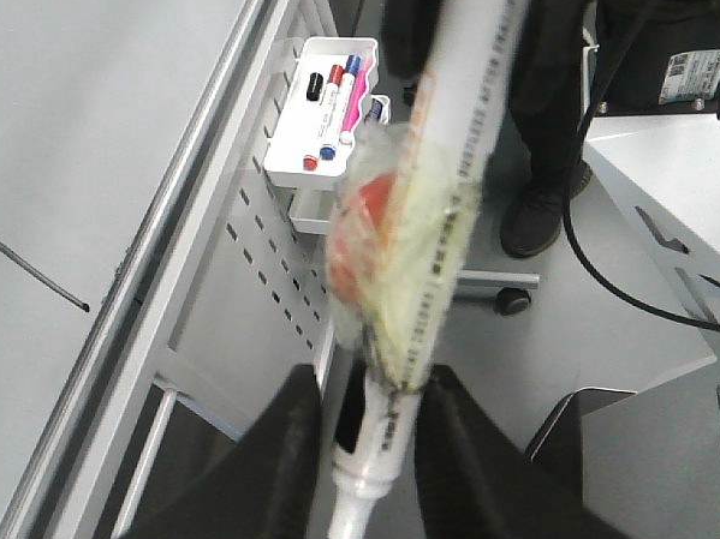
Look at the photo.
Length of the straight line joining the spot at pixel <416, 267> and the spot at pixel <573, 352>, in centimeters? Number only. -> 118.8
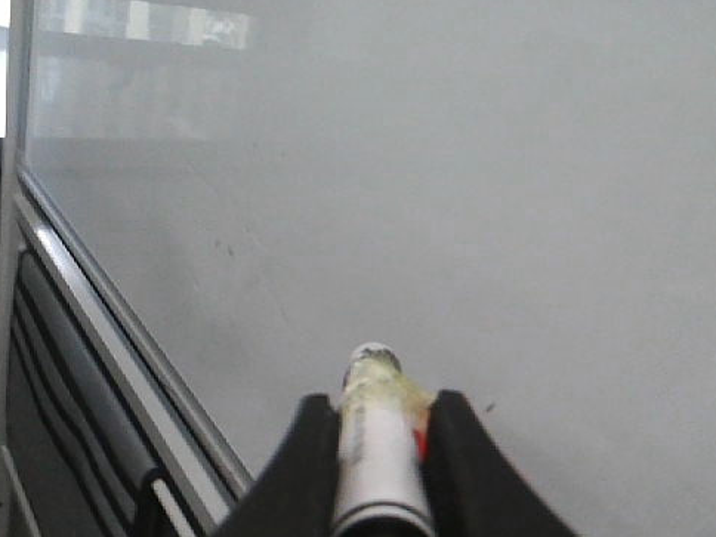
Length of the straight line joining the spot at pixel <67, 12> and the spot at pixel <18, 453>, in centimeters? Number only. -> 54.1
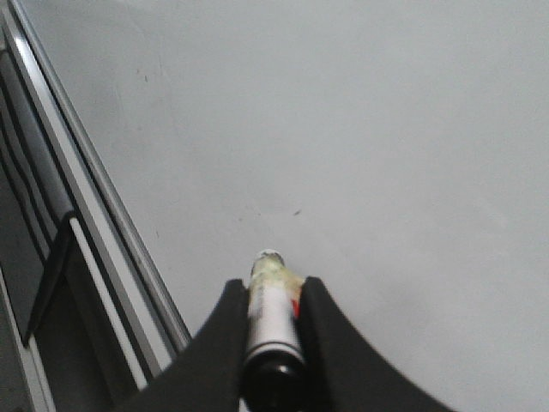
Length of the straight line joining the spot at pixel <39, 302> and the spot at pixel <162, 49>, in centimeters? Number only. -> 45.3
